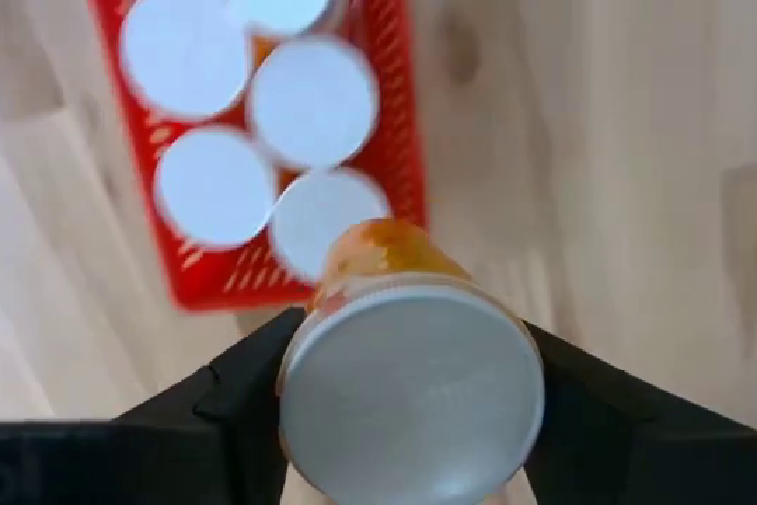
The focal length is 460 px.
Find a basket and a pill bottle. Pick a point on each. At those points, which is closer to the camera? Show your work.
Basket: pixel (396, 126), depth ≈ 18.0 cm
Pill bottle: pixel (405, 376), depth ≈ 7.4 cm
Compare the depths: 7.4 < 18.0
Closer: pill bottle
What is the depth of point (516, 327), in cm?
7.2
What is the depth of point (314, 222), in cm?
17.0
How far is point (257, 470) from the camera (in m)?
0.071
